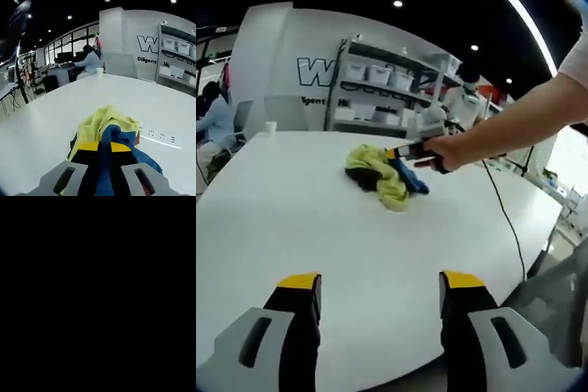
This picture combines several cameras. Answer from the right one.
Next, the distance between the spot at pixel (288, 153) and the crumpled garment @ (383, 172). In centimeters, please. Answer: 42.0
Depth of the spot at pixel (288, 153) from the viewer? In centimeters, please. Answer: 57.9
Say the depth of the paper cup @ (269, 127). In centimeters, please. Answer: 69.9
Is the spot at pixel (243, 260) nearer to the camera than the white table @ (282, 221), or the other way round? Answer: spot at pixel (243, 260)
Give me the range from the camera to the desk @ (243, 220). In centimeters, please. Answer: 24.7
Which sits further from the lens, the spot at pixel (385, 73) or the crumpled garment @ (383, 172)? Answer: spot at pixel (385, 73)
